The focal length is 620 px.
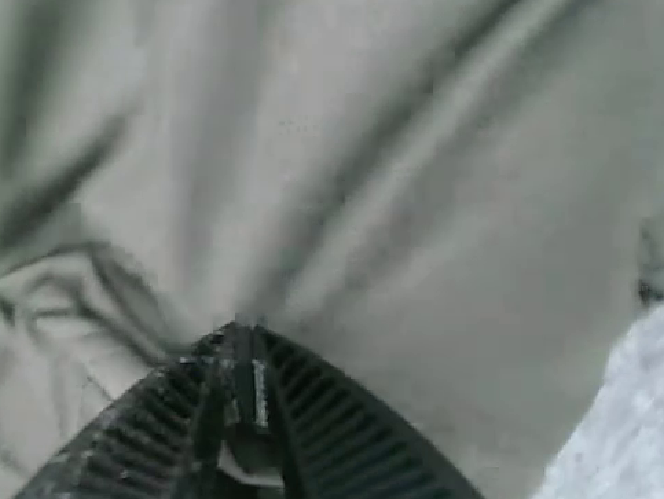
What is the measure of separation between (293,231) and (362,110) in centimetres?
2.8

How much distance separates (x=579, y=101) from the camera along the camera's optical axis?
0.423 ft

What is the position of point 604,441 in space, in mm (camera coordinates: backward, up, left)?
(-181, -54, -76)

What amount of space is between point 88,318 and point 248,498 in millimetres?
57

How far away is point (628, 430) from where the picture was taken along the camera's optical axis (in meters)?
0.181

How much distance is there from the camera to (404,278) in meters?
0.138

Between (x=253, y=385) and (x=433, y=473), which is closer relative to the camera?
(x=433, y=473)

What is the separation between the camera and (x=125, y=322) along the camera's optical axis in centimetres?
13.3

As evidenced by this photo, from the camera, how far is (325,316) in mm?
139

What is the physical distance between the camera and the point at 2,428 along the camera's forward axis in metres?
0.139

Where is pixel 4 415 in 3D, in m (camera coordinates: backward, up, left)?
(-0.138, -0.038, 0.074)

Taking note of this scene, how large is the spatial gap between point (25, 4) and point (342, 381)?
0.087 m

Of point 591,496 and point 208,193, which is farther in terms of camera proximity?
point 591,496

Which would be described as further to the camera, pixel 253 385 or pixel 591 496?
pixel 591 496

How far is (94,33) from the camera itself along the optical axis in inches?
4.47

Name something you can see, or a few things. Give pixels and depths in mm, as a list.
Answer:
- olive shirt (342, 146): 126 mm

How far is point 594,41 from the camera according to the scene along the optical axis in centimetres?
12.5

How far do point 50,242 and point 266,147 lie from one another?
49 mm
